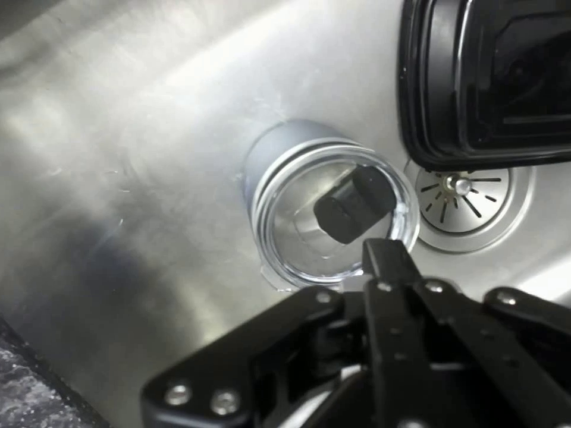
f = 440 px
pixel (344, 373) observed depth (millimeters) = 125
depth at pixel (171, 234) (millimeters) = 347
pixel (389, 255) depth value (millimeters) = 149
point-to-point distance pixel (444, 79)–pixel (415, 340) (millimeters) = 248
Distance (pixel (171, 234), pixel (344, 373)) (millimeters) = 248
